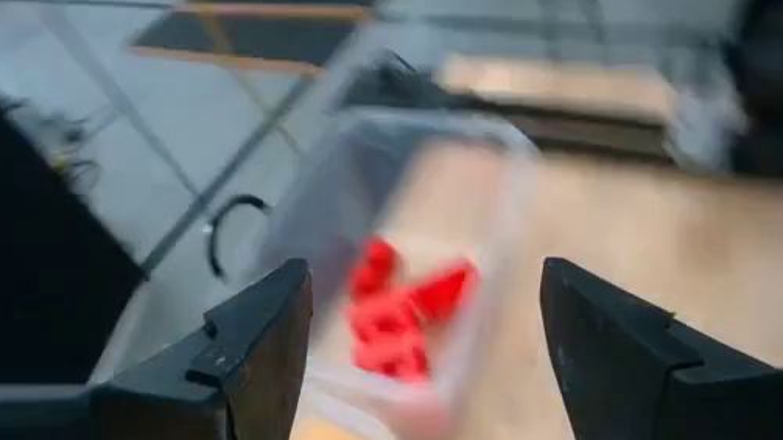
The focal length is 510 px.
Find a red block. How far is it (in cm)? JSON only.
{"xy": [436, 293], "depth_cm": 46.3}
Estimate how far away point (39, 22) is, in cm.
329.4
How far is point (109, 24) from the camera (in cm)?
307.8
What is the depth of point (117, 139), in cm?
220.7
